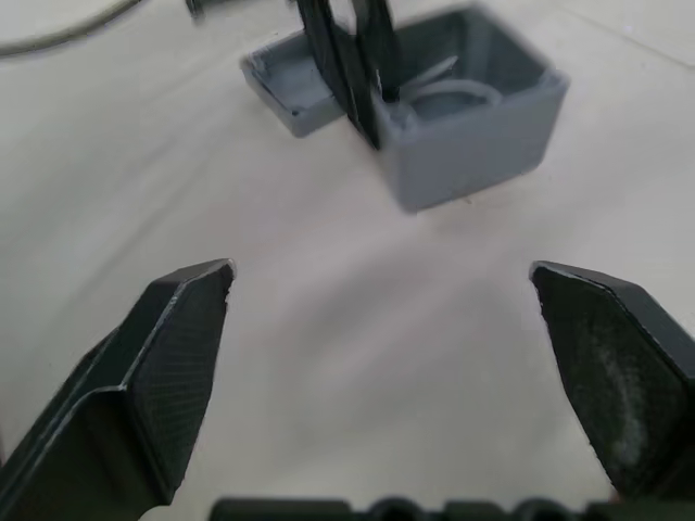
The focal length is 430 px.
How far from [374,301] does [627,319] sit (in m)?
0.112

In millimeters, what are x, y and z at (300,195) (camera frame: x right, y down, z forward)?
(-26, -32, 215)

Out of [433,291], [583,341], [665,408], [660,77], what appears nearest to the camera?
[665,408]

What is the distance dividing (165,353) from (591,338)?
75 millimetres

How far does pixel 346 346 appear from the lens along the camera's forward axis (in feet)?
0.543

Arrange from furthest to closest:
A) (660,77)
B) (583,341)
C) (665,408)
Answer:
(660,77)
(583,341)
(665,408)

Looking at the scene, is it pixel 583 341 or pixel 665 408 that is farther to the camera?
pixel 583 341

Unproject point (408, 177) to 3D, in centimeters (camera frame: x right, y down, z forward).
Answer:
(2.3, -3.4, 17.9)

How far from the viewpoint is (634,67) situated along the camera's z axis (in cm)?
23.6

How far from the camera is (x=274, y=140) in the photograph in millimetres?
241

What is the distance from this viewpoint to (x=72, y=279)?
0.676ft

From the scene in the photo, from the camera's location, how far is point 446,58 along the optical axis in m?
0.221

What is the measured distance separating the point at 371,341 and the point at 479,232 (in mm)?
69

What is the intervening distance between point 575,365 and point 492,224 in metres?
0.113

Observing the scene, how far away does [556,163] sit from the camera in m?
0.205

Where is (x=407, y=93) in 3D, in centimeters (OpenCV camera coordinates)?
(2.9, -8.6, 22.5)

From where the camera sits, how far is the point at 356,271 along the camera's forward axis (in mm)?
185

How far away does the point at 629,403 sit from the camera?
2.71 inches

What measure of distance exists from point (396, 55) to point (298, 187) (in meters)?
0.079

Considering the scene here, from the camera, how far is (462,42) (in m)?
0.217

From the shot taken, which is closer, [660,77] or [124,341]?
[124,341]

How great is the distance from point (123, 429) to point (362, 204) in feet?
0.524

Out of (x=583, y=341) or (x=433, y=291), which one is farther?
(x=433, y=291)
